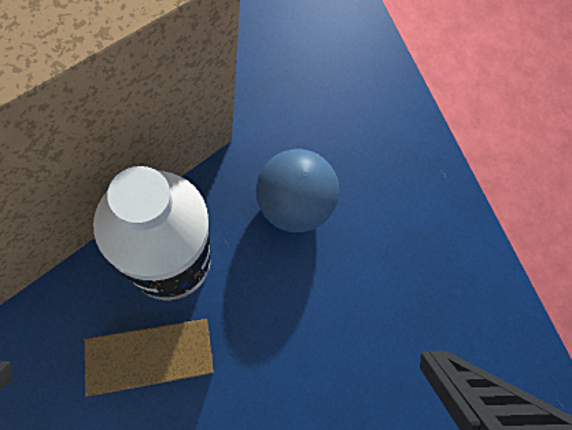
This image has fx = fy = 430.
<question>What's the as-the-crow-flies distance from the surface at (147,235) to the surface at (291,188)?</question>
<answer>about 120 millimeters</answer>
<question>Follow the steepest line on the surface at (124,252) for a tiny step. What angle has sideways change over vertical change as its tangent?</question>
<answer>about 35°</answer>
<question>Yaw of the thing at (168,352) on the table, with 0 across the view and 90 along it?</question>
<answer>about 10°</answer>
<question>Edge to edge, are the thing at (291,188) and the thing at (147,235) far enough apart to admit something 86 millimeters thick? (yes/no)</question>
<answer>no</answer>
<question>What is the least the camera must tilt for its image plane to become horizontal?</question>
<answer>about 21°</answer>
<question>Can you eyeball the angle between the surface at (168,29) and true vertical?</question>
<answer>about 0°</answer>
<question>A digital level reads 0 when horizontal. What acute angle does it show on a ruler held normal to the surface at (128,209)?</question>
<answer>about 90°</answer>
